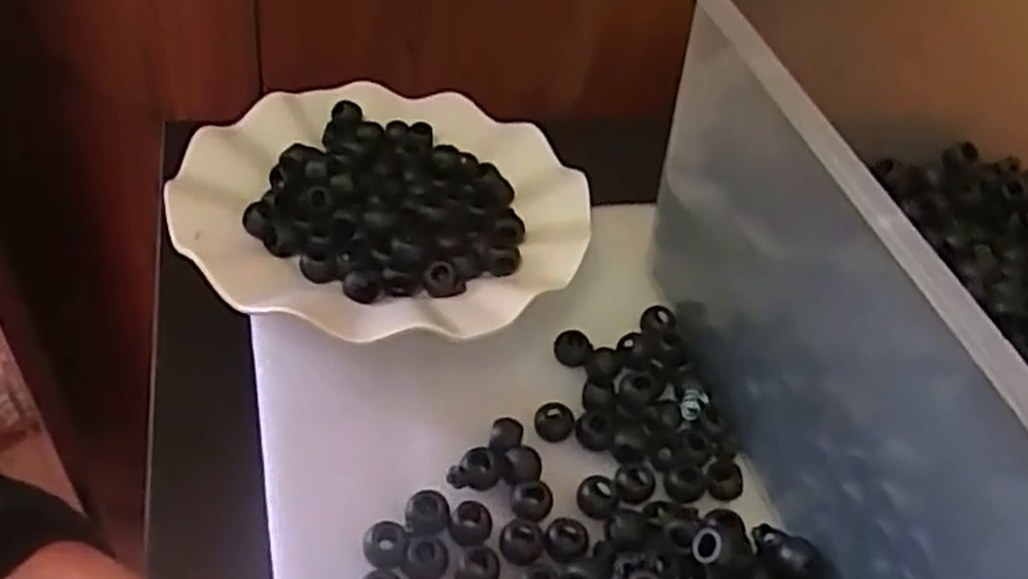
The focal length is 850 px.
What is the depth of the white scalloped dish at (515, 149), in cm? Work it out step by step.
Edges: (164, 213), (591, 213)
Real span ≈ 19.6 cm
Span in the image = 591 - 164 = 427 px
Distance = focal length · real span / span in the image = 850 · 19.6 / 427 = 39.0 cm
